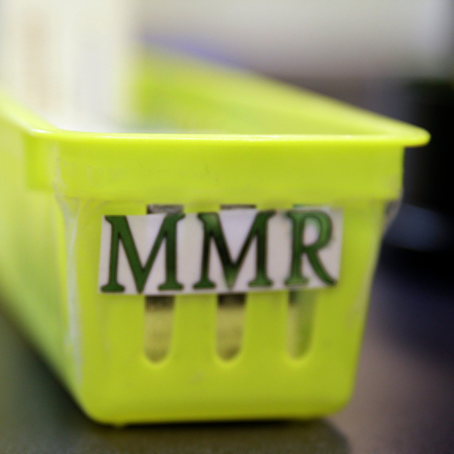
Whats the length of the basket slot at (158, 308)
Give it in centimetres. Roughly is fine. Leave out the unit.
3
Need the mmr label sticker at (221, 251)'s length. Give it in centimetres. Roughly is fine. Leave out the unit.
5
